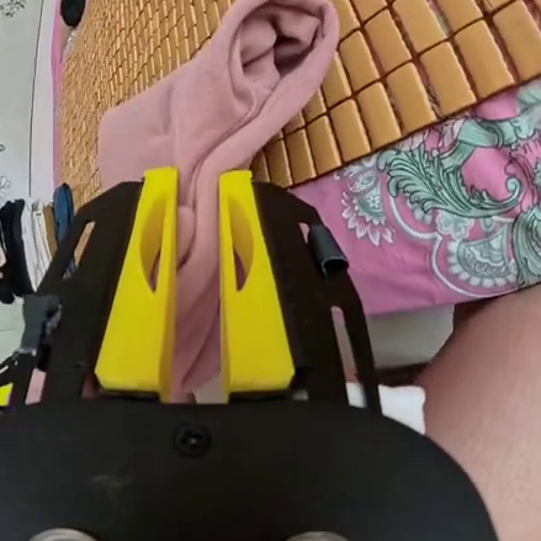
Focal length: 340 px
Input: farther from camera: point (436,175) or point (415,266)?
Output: Point (415,266).
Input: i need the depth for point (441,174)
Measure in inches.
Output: About 6.5 inches.
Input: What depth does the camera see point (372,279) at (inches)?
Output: About 8.7 inches.
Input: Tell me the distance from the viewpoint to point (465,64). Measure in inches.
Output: About 5.4 inches.
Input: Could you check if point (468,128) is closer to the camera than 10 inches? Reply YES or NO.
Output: YES.
